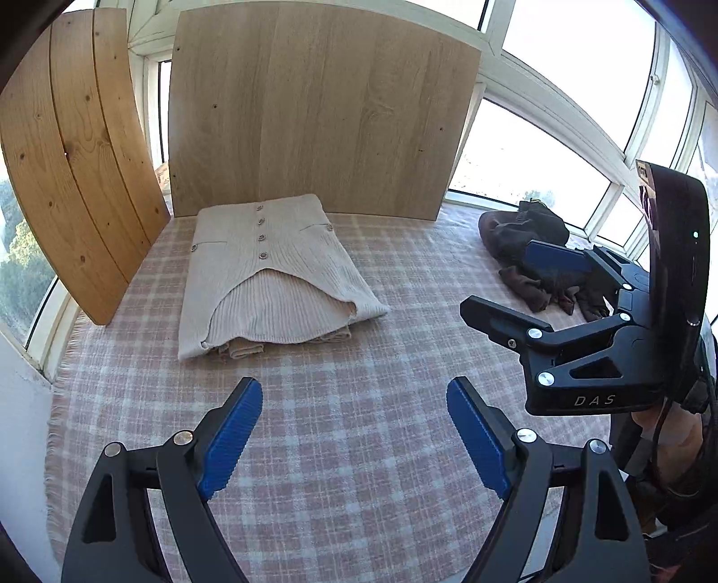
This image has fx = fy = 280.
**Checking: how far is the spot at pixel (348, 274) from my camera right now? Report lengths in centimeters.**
35.7

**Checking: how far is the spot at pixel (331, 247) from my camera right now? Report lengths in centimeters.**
37.4

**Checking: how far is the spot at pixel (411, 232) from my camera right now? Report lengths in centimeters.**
53.3

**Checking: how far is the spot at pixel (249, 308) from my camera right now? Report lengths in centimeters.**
28.8

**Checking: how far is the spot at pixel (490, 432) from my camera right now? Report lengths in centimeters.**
7.6

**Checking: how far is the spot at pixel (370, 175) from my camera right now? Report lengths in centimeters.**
48.5

